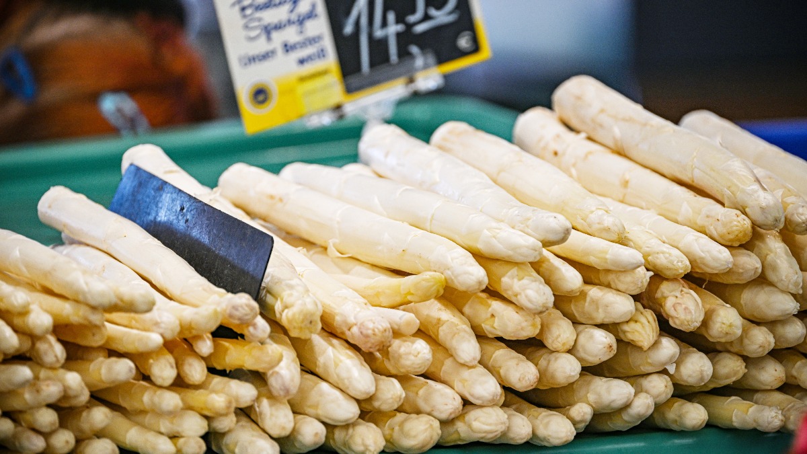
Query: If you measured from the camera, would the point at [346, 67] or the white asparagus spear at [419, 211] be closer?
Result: white asparagus spear at [419, 211]
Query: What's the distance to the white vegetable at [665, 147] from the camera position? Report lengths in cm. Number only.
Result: 80.1
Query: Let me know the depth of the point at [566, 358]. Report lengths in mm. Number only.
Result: 708
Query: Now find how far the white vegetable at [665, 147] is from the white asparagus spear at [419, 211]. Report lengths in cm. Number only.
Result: 17.2
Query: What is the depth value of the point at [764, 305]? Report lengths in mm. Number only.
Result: 732
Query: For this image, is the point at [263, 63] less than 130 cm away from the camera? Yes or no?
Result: yes
